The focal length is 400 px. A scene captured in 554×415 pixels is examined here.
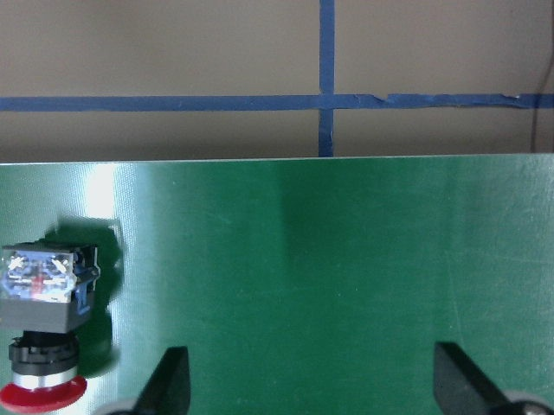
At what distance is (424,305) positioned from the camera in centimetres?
21.7

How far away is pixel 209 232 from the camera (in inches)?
8.50

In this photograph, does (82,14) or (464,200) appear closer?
(464,200)

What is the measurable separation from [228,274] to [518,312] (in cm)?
15.8

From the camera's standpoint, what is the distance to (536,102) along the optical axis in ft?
0.90

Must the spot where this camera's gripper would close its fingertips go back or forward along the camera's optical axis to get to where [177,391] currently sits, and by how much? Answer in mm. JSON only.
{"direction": "back", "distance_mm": 31}

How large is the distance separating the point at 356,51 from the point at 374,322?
178mm

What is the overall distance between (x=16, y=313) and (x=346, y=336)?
169 mm

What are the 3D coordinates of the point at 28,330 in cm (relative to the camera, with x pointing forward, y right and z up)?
(20.5, -12.8, -6.3)

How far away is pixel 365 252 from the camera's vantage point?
216 mm

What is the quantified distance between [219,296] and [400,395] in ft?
0.37

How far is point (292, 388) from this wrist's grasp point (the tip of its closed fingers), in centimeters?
7.1

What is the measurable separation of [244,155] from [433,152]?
13.1cm

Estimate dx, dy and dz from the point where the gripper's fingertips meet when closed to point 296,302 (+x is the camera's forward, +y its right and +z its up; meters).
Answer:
(0.058, -0.002, 0.006)

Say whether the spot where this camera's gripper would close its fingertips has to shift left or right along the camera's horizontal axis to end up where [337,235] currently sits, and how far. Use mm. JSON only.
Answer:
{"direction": "right", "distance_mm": 19}

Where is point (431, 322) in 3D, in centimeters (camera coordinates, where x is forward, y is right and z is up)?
(21.7, 8.2, -6.2)

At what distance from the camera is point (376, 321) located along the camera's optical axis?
8.57 inches

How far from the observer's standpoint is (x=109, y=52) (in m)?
0.27

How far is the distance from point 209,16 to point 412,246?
0.20 metres

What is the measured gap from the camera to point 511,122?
276 millimetres

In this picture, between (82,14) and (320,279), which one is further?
(82,14)

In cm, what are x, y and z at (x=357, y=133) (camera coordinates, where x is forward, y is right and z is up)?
(27.8, 5.4, 5.1)

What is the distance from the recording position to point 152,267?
0.713ft

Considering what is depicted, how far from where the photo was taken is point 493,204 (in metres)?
0.21

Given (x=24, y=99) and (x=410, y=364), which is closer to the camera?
(x=410, y=364)
